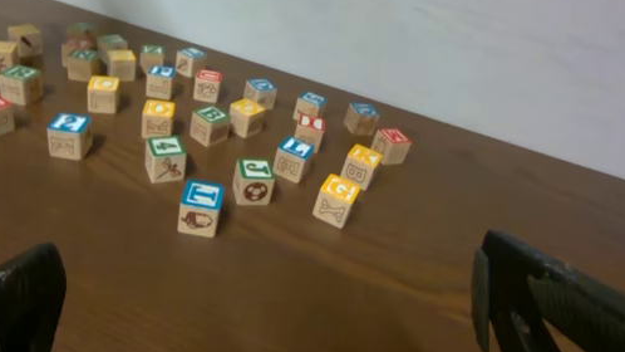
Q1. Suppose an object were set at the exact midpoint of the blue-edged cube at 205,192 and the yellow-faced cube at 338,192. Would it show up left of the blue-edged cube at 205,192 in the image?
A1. No.

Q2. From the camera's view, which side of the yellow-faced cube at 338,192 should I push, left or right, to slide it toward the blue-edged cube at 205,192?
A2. Right.

